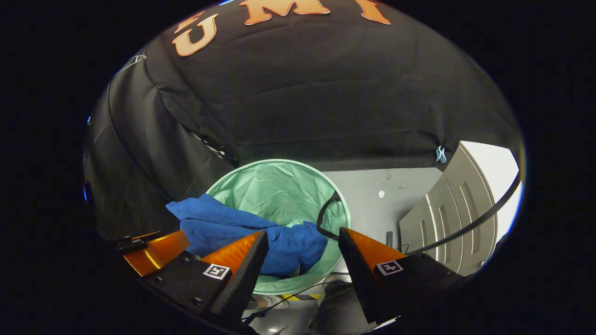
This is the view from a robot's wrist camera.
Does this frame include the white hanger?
no
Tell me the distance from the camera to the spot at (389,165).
1070 millimeters
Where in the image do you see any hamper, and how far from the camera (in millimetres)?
(279,186), 546 millimeters
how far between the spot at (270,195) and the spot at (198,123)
727 millimeters
